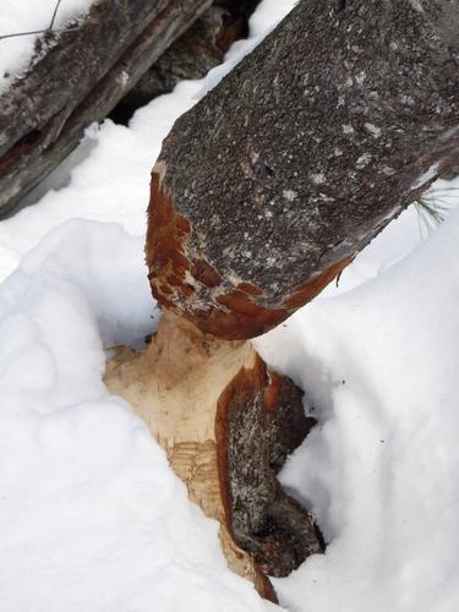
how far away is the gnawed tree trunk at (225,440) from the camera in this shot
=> 1.3 meters
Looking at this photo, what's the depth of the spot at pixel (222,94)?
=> 1.1 meters
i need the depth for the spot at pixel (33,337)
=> 1.2 meters
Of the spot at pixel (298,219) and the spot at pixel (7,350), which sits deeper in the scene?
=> The spot at pixel (7,350)
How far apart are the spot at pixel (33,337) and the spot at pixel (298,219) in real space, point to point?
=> 0.3 meters
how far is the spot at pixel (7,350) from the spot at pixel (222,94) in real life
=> 0.4 meters
